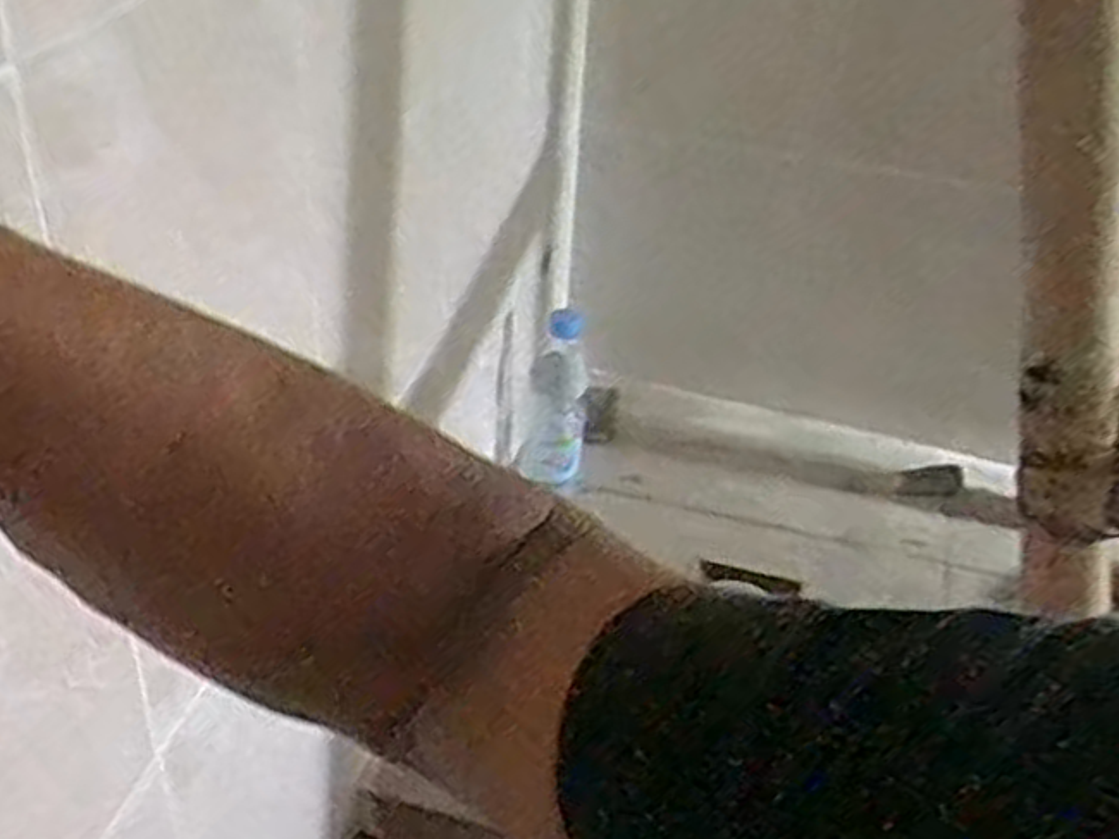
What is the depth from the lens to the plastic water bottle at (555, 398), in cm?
135.9
